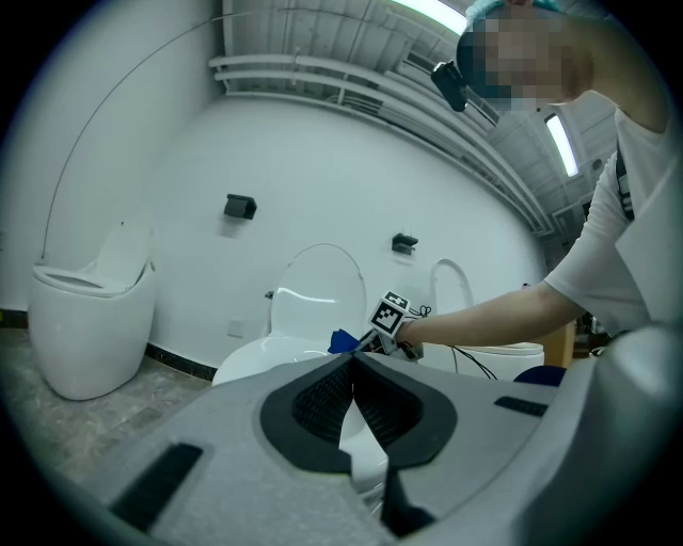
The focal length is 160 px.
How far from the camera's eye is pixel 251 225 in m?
0.892

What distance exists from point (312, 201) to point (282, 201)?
199 mm

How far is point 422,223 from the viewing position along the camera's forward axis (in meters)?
1.255

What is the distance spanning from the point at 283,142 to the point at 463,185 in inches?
81.20

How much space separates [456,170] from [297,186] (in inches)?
79.06

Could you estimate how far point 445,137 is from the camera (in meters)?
1.387

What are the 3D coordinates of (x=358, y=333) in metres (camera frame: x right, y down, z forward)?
(0.042, 0.230, 0.584)

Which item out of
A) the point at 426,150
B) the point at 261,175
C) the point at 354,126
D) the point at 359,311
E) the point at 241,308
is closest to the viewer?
the point at 359,311

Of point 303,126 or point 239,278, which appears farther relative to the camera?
point 303,126

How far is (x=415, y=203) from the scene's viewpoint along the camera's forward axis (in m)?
1.282

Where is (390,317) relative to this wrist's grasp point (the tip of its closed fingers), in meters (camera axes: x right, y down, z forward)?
(0.082, 0.040, 0.212)

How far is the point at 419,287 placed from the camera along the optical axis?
44.33 inches

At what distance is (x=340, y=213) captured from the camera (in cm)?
106.4

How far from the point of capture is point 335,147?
1181 millimetres

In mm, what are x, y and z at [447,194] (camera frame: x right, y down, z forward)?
(1072, -829, 1458)

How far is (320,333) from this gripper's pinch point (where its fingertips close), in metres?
0.490

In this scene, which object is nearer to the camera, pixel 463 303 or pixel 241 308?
pixel 241 308

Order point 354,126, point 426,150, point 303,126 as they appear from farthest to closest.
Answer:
point 426,150
point 354,126
point 303,126

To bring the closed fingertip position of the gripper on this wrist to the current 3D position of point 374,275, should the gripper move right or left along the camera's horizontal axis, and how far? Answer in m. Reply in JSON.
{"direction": "right", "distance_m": 0.170}

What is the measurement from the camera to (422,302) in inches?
43.62

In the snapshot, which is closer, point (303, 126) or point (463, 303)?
point (463, 303)

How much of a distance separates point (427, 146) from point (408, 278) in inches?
65.25

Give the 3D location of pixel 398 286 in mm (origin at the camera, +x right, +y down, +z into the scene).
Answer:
(356, 96, 1077)

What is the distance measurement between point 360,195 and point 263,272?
86.0 centimetres

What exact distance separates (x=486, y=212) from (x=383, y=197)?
1.622 m

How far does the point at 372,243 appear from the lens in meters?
1.085

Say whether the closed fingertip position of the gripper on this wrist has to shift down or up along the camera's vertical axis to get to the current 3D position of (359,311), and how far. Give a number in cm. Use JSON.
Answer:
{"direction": "down", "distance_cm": 10.1}
